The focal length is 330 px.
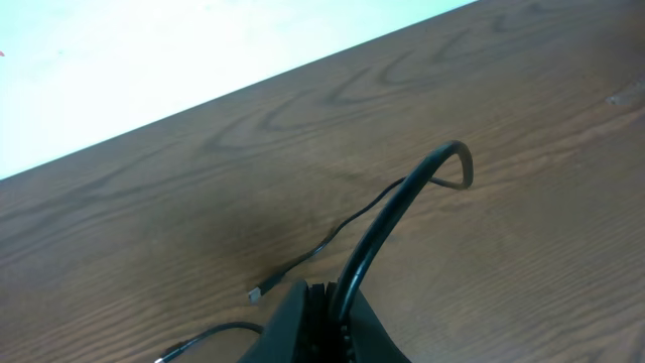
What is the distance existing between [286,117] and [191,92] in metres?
0.16

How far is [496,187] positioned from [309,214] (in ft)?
0.78

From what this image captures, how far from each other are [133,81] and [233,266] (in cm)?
30.8

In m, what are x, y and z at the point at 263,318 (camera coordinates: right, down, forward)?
(-0.066, 0.146, 0.351)

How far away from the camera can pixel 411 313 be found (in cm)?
34.0

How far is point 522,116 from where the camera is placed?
469 millimetres

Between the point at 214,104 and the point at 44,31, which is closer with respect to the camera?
the point at 44,31

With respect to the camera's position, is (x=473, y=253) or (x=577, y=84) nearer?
(x=473, y=253)

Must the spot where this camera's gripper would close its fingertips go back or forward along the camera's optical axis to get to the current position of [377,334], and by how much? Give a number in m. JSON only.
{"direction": "back", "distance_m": 0.032}

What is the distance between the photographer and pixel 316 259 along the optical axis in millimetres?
381

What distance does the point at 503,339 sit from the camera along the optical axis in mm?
319

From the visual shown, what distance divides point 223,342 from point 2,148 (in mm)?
428

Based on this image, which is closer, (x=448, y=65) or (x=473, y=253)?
(x=473, y=253)

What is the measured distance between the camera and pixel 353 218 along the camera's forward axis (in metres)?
0.41

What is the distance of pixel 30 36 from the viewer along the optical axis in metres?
0.38

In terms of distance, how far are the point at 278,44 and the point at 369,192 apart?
0.941 ft

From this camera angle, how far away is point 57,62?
0.41 meters

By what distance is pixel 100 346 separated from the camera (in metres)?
0.35

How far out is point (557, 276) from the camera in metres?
0.35

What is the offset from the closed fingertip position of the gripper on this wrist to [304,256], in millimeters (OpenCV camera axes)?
(-23, 54, 289)

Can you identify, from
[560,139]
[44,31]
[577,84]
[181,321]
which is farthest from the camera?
[577,84]

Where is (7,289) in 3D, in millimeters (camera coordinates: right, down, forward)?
(-385, 131, 394)

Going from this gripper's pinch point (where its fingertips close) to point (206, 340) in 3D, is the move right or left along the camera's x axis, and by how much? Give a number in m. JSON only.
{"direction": "left", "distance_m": 0.125}

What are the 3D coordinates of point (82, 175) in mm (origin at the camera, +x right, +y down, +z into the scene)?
(-362, -9, 483)

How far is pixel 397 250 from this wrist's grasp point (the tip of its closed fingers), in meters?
0.30

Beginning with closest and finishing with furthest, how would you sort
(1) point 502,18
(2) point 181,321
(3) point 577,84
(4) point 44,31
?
(2) point 181,321
(4) point 44,31
(3) point 577,84
(1) point 502,18

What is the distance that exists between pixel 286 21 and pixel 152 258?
38.8 centimetres
